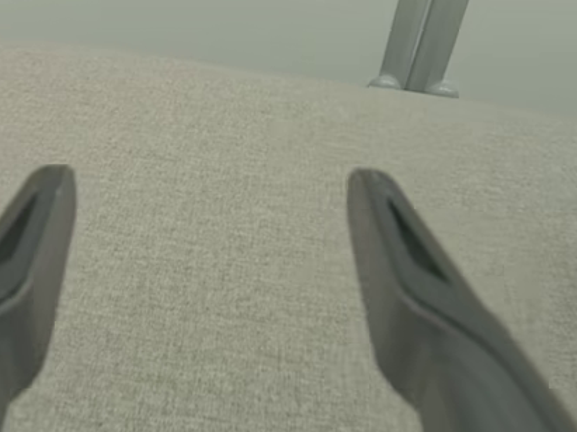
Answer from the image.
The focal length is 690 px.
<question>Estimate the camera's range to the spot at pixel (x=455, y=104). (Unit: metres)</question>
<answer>0.456 metres.</answer>
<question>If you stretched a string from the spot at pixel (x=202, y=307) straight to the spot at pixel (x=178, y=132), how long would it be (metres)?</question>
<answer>0.129 metres.</answer>
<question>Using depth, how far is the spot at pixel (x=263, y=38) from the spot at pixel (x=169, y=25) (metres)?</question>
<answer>0.107 metres.</answer>
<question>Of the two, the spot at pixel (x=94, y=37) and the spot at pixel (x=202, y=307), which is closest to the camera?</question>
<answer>The spot at pixel (x=202, y=307).</answer>
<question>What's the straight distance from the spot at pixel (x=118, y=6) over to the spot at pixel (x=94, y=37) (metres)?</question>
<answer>0.047 metres.</answer>
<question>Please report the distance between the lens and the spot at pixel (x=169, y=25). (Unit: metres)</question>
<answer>0.743 metres.</answer>
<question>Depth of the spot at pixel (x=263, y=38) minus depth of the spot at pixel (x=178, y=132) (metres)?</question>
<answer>0.399 metres.</answer>
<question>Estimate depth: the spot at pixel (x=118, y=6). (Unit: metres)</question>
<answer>0.725 metres.</answer>
